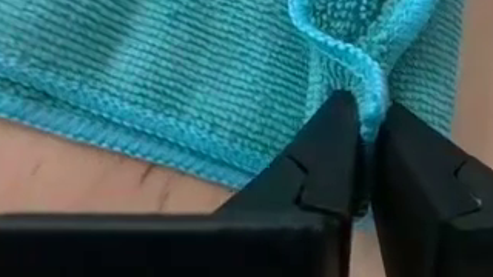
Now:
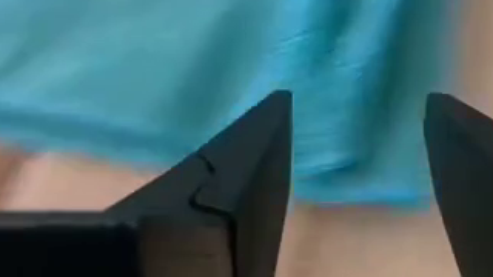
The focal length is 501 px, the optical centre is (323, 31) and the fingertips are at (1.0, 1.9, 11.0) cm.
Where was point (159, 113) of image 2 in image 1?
[12, 37]
